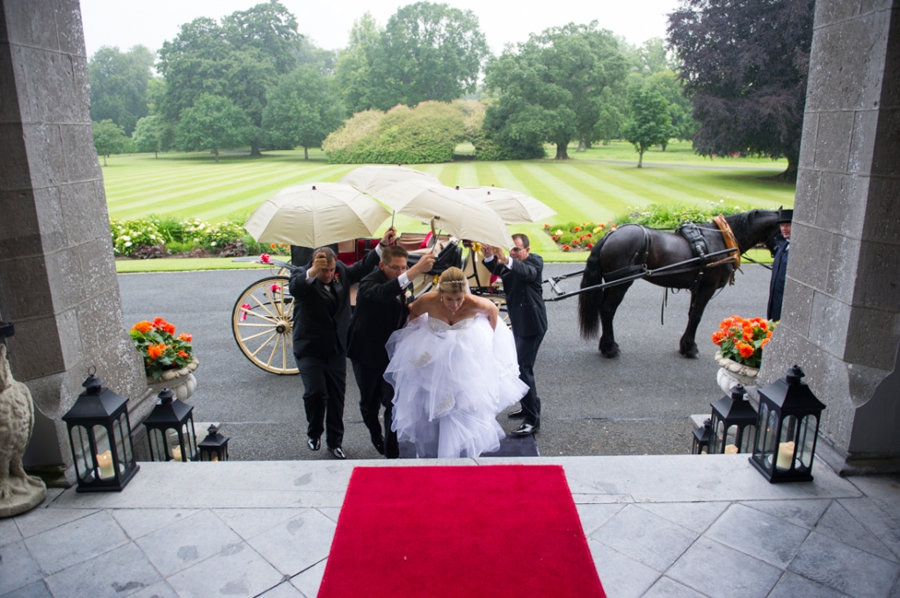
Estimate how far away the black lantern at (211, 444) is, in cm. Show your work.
Edges: (212, 424), (212, 461)
True size ≈ 27.1 cm
Size in pixels = 461 − 424 = 37 px
Focal length ≈ 620 px
Distance = focal length × true size ÷ size in pixels = 620 × 27.1 ÷ 37 = 454.1 cm
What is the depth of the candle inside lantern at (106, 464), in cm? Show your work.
Edges: (103, 451), (108, 478)
True size ≈ 16.6 cm
Size in pixels = √((108 − 103)² + (478 − 451)²) = 27 px
Distance = focal length × true size ÷ size in pixels = 620 × 16.6 ÷ 27 = 381.2 cm
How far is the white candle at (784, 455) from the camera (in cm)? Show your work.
Edges: (787, 441), (783, 469)
True size ≈ 16.9 cm
Size in pixels = √((787 − 783)² + (469 − 441)²) = 28 px
Distance = focal length × true size ÷ size in pixels = 620 × 16.9 ÷ 28 = 374.2 cm
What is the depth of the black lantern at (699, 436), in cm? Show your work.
Edges: (708, 417), (705, 452)
True size ≈ 27.2 cm
Size in pixels = √((708 − 705)² + (452 − 417)²) = 35 px
Distance = focal length × true size ÷ size in pixels = 620 × 27.2 ÷ 35 = 481.8 cm
